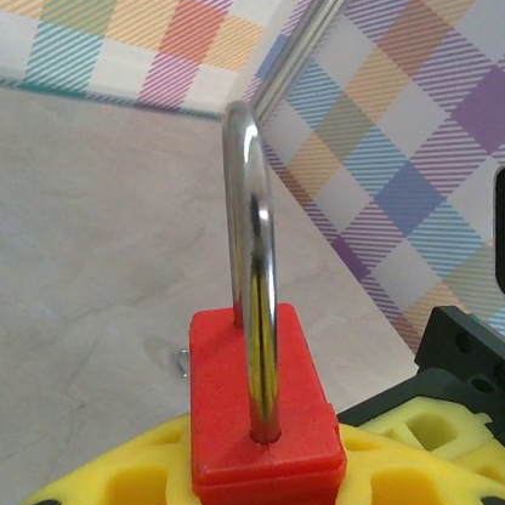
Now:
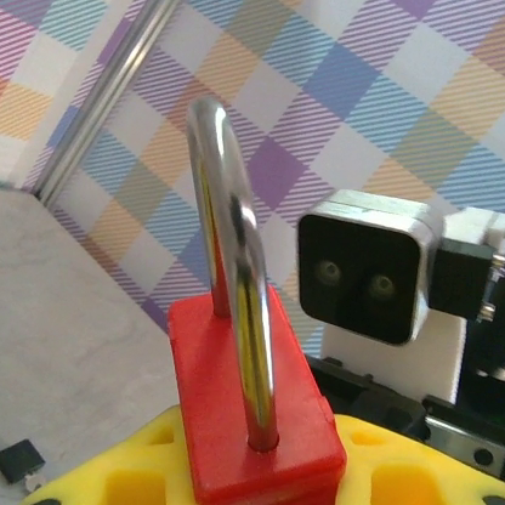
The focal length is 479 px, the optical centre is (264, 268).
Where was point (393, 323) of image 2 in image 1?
moved
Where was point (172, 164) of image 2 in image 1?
[379, 97]
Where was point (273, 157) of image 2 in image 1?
[499, 91]
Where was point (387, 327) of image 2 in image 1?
moved
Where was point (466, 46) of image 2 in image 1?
out of view
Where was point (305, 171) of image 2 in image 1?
out of view
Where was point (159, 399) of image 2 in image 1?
[343, 342]
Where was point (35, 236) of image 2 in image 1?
hidden
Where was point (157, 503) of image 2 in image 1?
on the gripper
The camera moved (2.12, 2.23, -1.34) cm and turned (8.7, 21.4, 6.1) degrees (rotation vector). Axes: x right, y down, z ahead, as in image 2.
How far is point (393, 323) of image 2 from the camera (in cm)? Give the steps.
In image 1: it moved, so can't triangulate
Depth ≈ 15.4 cm
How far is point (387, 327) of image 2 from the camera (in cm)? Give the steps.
In image 1: it moved, so can't triangulate
Depth ≈ 15.6 cm
